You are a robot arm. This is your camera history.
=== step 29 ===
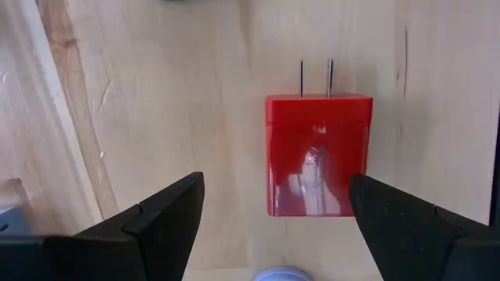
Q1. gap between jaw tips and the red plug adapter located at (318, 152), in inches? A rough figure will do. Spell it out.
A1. One inch

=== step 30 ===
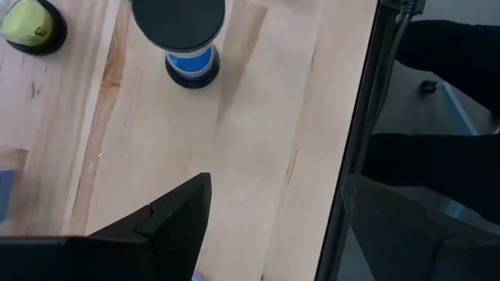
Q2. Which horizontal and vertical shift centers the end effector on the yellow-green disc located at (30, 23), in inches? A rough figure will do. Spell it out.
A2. Left by seven inches, up by three inches

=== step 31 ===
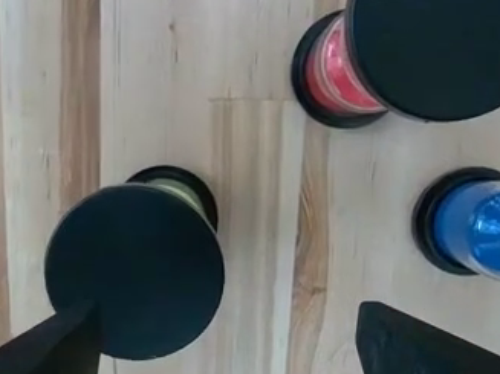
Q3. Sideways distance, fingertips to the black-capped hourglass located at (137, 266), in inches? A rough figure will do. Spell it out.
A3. Left by one inch

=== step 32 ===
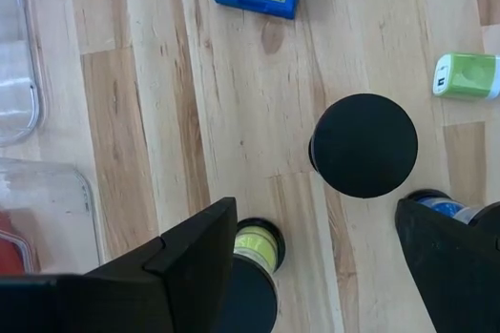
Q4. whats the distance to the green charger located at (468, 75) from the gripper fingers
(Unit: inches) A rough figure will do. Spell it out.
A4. Six inches

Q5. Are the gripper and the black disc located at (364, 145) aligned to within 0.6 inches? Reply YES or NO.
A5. NO

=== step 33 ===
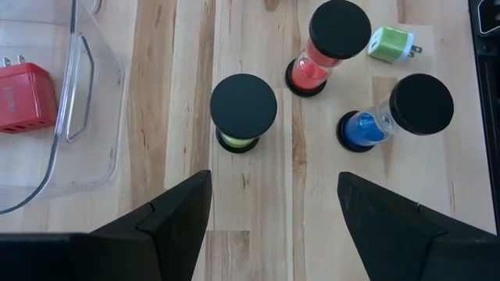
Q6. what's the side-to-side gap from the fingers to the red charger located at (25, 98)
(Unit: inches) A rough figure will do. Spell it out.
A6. Left by nine inches

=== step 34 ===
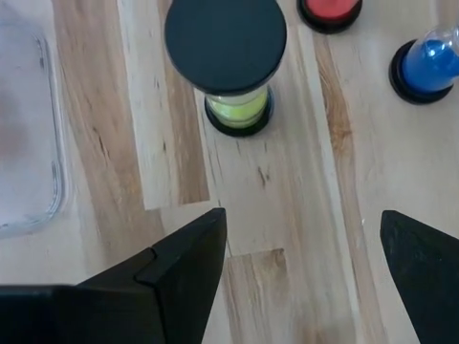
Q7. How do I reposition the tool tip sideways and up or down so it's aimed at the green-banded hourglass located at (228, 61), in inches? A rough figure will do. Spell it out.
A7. Left by one inch, up by two inches

